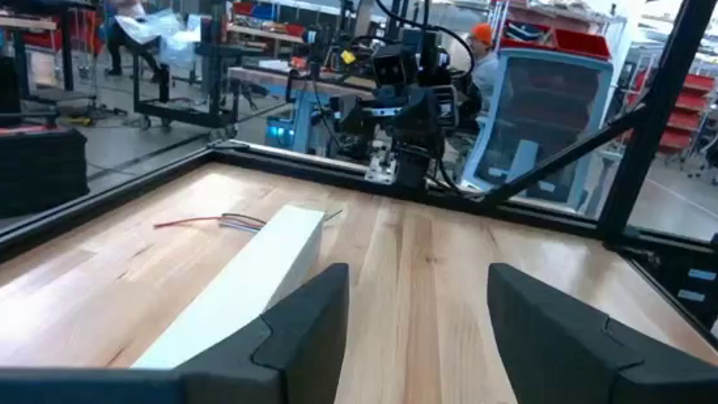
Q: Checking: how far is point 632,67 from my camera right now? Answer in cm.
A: Depth: 325.9 cm.
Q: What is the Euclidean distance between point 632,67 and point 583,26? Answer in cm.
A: It's about 89.8 cm.
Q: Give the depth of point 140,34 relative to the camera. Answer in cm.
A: That's 326.7 cm.
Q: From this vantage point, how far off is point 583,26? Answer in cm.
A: 270.4 cm from the camera.
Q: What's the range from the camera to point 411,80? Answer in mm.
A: Roughly 574 mm.
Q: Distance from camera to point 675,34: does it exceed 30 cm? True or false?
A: true
